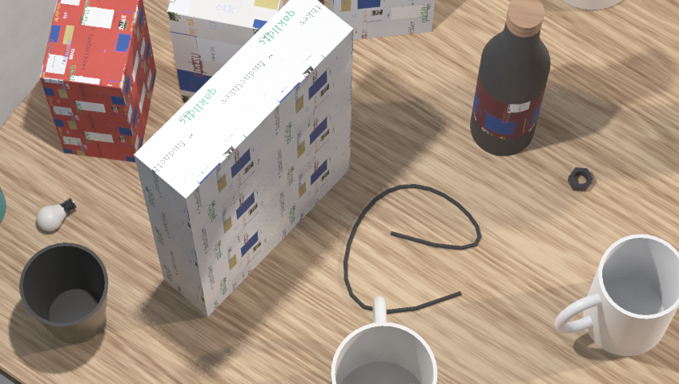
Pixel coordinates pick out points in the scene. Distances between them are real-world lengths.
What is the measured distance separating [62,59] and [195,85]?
16.1 centimetres

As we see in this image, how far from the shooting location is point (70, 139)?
1739mm

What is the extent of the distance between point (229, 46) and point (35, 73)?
93.8cm

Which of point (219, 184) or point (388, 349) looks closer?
point (219, 184)

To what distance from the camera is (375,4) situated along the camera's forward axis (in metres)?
1.75

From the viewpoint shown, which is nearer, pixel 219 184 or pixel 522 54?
pixel 219 184

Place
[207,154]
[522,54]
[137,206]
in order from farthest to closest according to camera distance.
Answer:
[137,206] → [522,54] → [207,154]

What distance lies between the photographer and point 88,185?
5.774 feet

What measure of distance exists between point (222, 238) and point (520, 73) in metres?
0.29

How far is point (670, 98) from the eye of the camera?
1.80 metres

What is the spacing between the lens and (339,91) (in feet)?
5.20

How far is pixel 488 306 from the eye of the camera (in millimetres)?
1718

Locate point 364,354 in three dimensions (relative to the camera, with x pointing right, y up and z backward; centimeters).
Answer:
(2.2, -14.0, -166.5)

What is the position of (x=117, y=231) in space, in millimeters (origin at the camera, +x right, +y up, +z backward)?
(-201, -36, -1743)

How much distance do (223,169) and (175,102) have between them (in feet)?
1.08

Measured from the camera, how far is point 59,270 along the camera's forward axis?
66.23 inches

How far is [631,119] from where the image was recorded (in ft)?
5.86
